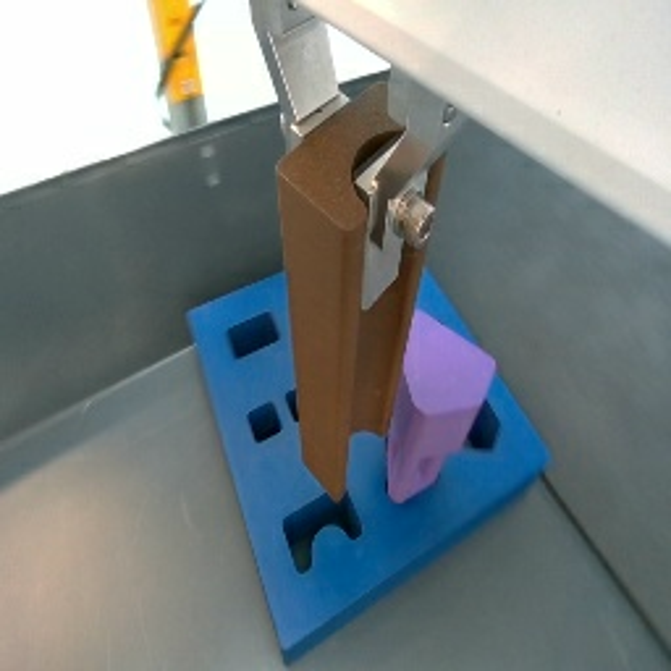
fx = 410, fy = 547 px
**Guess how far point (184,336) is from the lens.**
0.413 m

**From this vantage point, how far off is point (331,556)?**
0.278 m

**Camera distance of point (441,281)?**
0.439 m

